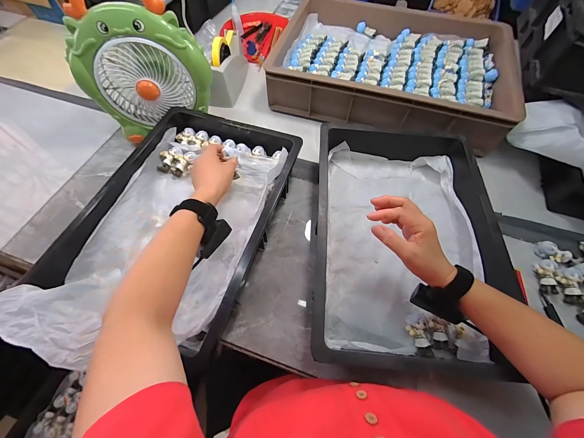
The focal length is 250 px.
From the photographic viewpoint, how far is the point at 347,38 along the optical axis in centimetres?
71.5

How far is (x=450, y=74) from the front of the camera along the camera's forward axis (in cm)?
61.3

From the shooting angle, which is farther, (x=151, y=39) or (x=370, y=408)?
(x=151, y=39)

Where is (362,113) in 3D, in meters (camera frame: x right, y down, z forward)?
(0.172, -0.256, 0.608)

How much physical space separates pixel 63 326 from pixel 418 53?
3.036 feet

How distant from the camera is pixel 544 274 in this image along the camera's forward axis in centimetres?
42.5

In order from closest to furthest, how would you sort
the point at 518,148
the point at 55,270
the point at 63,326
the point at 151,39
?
1. the point at 63,326
2. the point at 55,270
3. the point at 151,39
4. the point at 518,148

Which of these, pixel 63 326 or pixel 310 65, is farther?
pixel 310 65

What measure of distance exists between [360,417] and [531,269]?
42.1 centimetres

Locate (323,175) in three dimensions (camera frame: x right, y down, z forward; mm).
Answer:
(60, -81, 466)

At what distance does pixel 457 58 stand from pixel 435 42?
8.2 cm

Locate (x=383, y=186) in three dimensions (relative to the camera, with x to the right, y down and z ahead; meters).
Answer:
(0.202, -0.072, 0.550)

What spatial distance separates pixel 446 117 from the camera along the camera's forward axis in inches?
21.30

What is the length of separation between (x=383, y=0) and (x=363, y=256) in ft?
5.76

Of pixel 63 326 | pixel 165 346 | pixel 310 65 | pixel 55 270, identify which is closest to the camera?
pixel 165 346

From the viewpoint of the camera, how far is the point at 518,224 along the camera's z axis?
0.50 m

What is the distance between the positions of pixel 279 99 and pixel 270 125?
69 millimetres

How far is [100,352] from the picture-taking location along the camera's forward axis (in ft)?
0.75

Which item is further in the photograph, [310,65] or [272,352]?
[310,65]

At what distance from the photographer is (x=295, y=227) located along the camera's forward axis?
1.685 ft

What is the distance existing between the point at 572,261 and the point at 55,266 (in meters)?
0.86

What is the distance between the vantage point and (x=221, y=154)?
465 mm

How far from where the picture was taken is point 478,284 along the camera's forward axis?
0.32 m
